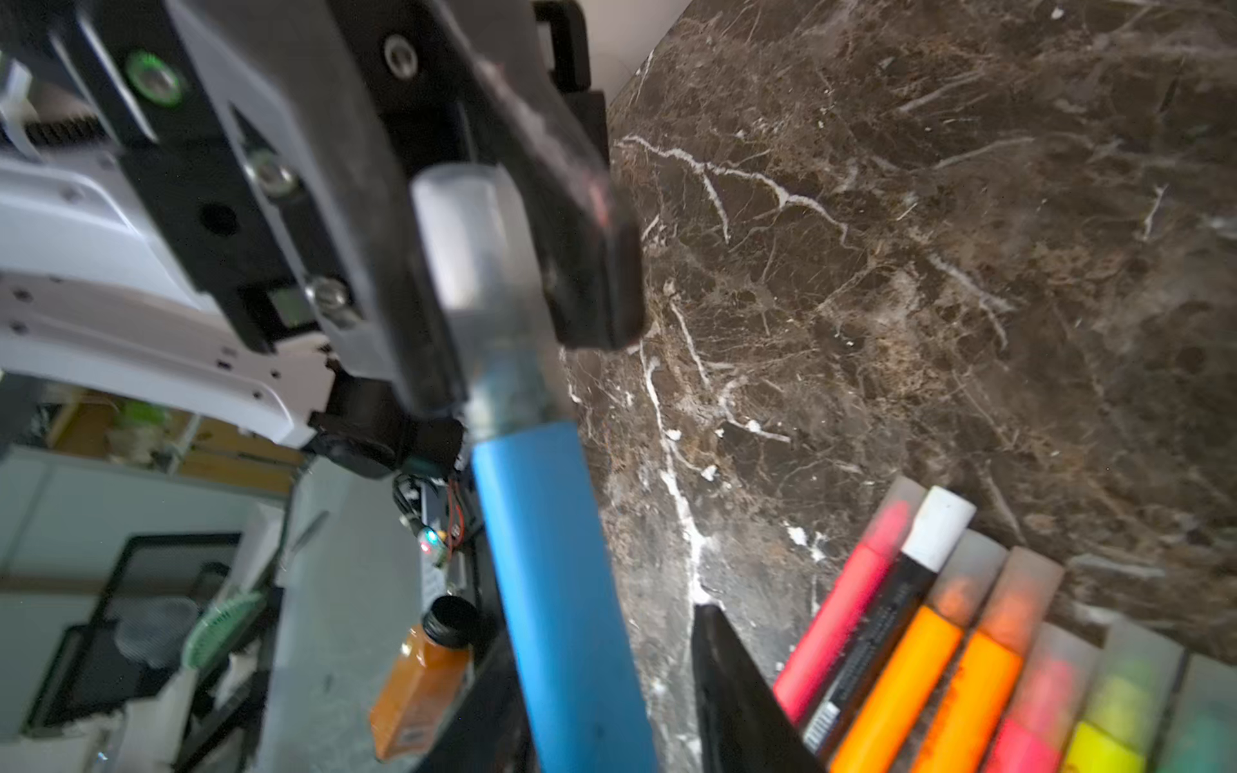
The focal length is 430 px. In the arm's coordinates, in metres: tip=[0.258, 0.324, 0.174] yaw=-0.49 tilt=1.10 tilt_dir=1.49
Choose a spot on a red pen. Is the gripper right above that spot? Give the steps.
Red pen: pixel (805, 672)
Going straight down, the gripper lands at: (823, 636)
Gap right in the image ≈ -0.011 m
Gap up in the image ≈ -0.014 m
Image right, in the arm's axes = (cos(yaw), sin(yaw)) = (cos(-0.49), sin(-0.49)) = (0.882, -0.471)
Image up, in the arm's axes = (-sin(yaw), cos(yaw)) = (0.471, 0.882)
Move = gap right × image right + gap up × image up = -0.011 × (0.882, -0.471) + (-0.014) × (0.471, 0.882) = (-0.016, -0.007) m
Target = tip + move = (0.258, 0.324) + (-0.016, -0.007) = (0.242, 0.317) m
Length of the move = √((-0.016)² + (-0.007)²) = 0.017 m
Lined up (within 0.02 m)? 0.017 < 0.02, so yes
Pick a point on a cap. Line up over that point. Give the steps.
Cap: pixel (960, 589)
Going straight down, the gripper lands at: (823, 636)
Gap right in the image ≈ 0.057 m
Gap up in the image ≈ 0.016 m
Image right, in the arm's axes = (cos(yaw), sin(yaw)) = (cos(-0.49), sin(-0.49)) = (0.882, -0.471)
Image up, in the arm's axes = (-sin(yaw), cos(yaw)) = (0.471, 0.882)
Move = gap right × image right + gap up × image up = 0.057 × (0.882, -0.471) + 0.016 × (0.471, 0.882) = (0.058, -0.013) m
Target = tip + move = (0.258, 0.324) + (0.058, -0.013) = (0.316, 0.311) m
Length of the move = √(0.058² + (-0.013)²) = 0.059 m
Lined up already (within 0.02 m)? 0.059 ≥ 0.02, so no
